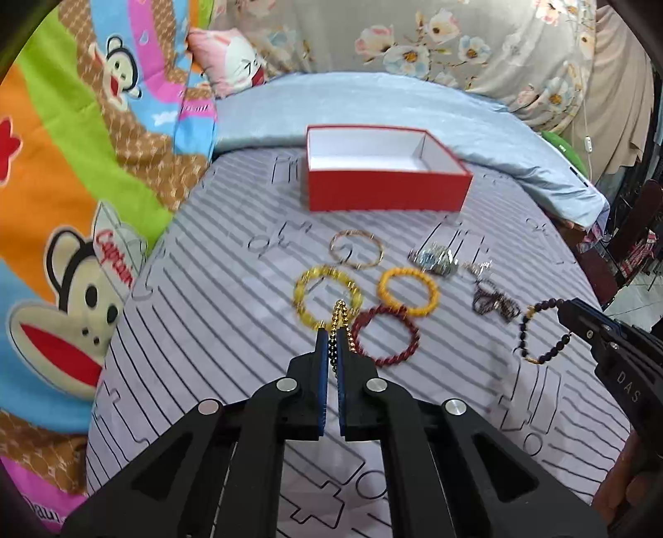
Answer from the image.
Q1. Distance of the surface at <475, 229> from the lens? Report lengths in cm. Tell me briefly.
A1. Approximately 32.2 centimeters.

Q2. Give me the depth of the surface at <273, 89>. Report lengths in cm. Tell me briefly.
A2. Depth: 76.6 centimeters.

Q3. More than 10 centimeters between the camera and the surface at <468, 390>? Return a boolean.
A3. true

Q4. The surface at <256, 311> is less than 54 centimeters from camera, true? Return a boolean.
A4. true

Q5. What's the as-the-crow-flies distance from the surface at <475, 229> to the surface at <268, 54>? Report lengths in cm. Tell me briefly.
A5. I get 118.8 centimeters.

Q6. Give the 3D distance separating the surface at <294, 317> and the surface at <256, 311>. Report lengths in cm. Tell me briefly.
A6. The distance is about 3.9 centimeters.

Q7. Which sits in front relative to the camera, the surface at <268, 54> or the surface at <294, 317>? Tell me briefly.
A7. The surface at <294, 317> is closer.

